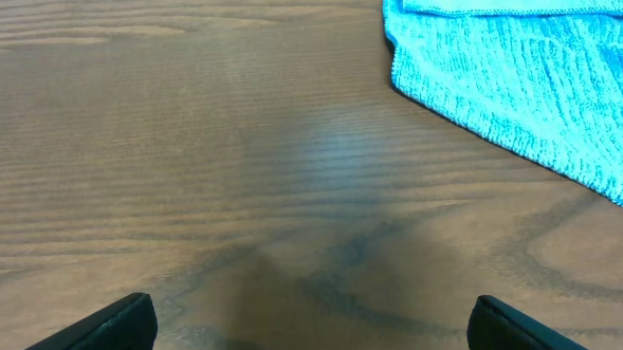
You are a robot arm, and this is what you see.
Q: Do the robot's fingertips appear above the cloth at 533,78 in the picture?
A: No.
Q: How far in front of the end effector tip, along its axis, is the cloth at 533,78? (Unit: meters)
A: 0.194 m ahead.
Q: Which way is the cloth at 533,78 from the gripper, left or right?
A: Right, I think.
